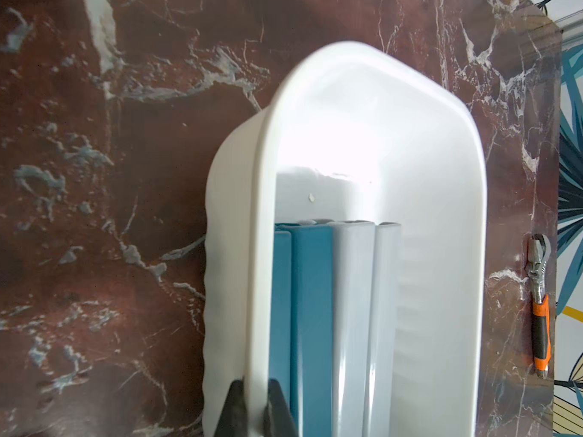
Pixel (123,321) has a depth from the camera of 12.1 cm.
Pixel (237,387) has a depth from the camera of 8.4 cm.
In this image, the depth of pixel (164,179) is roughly 13.3 cm.
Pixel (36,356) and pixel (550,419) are 72.2 cm apart.
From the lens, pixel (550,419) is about 52.5 cm away.
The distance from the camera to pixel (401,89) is 14.0 cm.
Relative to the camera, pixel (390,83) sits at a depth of 13.3 cm.
